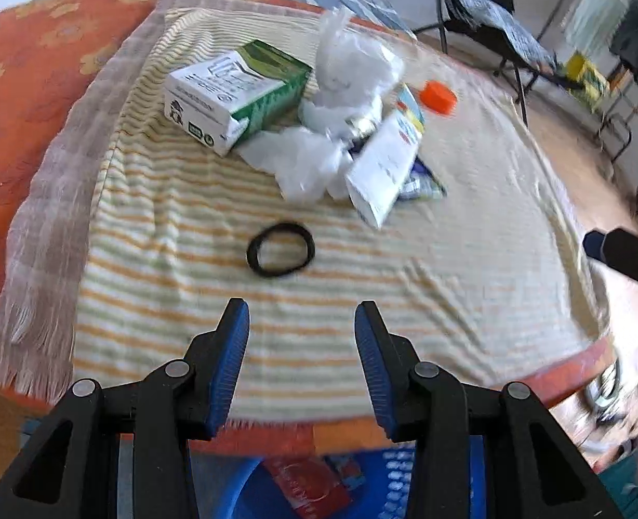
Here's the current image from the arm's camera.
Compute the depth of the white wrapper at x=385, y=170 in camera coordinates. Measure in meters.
The white wrapper at x=385, y=170 appears at a camera distance of 0.207 meters.

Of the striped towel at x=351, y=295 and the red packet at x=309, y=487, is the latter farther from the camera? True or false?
True

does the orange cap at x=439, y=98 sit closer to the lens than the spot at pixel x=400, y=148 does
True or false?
False

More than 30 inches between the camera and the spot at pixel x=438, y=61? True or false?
False

